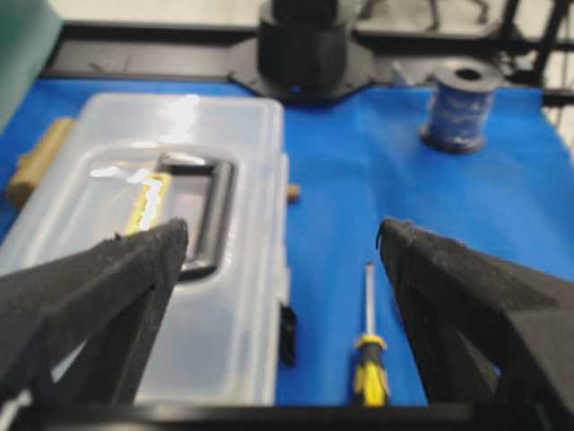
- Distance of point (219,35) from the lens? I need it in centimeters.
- 86.5cm
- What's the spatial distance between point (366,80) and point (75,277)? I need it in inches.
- 27.1in
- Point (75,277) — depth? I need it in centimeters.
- 10.9cm
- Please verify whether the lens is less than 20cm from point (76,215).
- no
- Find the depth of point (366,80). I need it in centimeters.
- 75.2cm
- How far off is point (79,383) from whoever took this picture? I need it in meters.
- 0.125m
